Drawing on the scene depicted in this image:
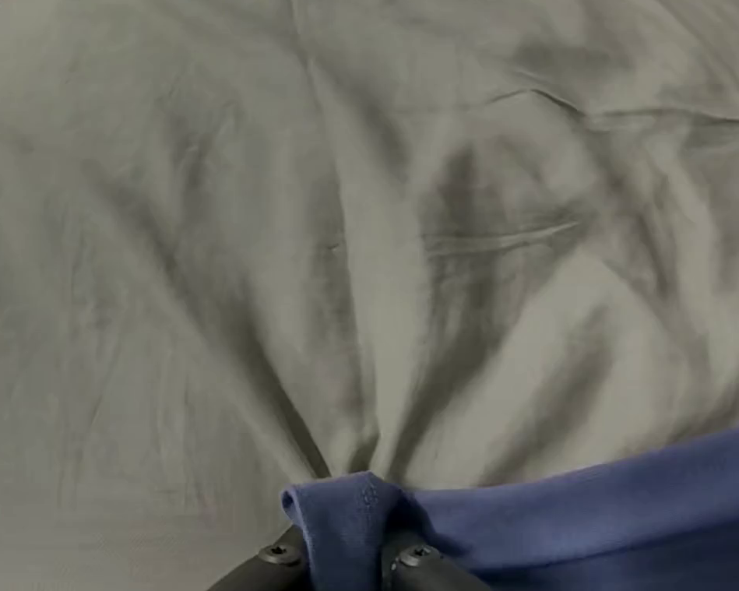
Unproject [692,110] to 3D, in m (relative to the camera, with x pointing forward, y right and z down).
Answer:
(0.141, 0.131, -0.078)

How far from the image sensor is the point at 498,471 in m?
0.10

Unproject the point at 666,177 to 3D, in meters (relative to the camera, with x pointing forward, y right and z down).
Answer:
(0.129, 0.103, -0.043)

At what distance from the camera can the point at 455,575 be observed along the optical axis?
0.07 m

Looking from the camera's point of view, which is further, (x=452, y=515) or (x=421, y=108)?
(x=421, y=108)

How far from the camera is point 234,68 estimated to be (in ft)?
0.57

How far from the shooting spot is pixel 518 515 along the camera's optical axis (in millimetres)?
94

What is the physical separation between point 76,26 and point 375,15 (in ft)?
0.82

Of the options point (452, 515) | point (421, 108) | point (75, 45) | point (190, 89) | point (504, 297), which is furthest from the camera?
point (75, 45)

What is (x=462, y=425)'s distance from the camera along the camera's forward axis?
11.3 cm

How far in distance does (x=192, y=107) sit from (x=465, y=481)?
0.17m

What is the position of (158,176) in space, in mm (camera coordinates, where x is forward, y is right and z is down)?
(150, -78, -46)

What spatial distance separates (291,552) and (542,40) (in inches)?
8.19

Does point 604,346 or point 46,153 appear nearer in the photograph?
point 604,346

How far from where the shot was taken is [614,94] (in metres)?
0.15

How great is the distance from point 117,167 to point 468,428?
0.514ft

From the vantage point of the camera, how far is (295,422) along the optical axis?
0.12m

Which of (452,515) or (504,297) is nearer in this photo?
(452,515)

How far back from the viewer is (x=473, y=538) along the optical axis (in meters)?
0.09

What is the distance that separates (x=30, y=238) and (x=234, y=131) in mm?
96

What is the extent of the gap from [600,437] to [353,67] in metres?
0.15

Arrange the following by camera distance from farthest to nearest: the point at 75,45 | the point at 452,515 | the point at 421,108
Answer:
the point at 75,45, the point at 421,108, the point at 452,515

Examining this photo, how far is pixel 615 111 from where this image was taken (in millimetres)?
142
